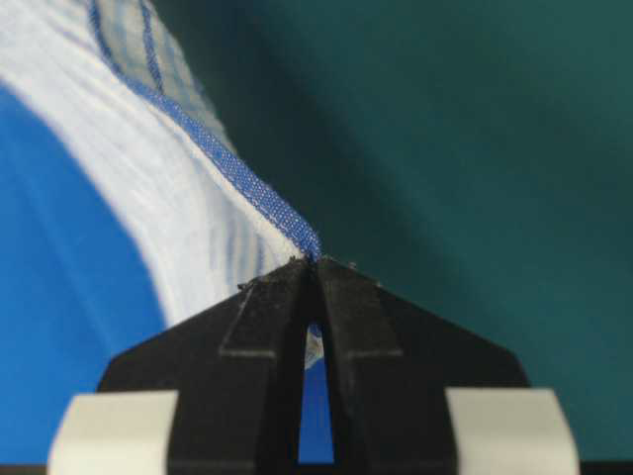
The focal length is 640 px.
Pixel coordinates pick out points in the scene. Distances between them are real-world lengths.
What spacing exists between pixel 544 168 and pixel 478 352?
17.6 cm

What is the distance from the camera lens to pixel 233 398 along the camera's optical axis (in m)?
0.079

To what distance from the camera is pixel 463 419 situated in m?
0.078

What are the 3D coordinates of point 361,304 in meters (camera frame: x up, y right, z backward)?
(-0.010, 0.009, -0.112)

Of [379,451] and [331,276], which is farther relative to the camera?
[331,276]

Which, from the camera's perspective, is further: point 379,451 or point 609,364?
point 609,364

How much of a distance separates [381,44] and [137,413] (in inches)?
8.98

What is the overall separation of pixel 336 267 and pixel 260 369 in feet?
0.187

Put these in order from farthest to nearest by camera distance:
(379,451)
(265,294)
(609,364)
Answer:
1. (609,364)
2. (265,294)
3. (379,451)

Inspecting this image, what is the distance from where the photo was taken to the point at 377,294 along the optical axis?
0.387ft

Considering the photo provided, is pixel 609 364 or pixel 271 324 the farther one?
pixel 609 364

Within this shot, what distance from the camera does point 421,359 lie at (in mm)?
87

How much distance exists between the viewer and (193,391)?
0.079m

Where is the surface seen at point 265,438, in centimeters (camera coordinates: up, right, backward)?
(-2.4, -0.6, -8.1)

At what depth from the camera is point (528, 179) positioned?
250mm

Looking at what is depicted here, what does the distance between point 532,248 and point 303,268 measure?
0.492ft

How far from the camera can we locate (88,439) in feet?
0.246

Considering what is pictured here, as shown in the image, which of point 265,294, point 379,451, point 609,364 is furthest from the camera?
point 609,364

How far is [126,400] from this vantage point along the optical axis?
0.078m

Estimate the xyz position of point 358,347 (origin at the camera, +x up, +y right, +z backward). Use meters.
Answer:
(-0.014, 0.007, -0.092)

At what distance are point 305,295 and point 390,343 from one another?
0.128ft

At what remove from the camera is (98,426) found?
0.077 meters
